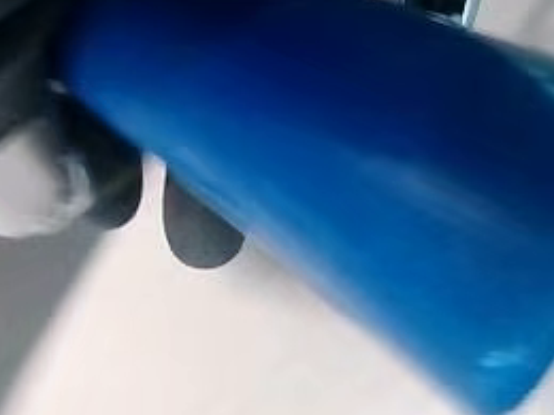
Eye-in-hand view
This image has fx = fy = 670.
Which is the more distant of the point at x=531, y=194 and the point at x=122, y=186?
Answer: the point at x=122, y=186
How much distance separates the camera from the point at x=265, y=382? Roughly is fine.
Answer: 434 mm
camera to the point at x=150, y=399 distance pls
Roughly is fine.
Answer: 459 mm
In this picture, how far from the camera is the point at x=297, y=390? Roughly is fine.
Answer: 426 mm
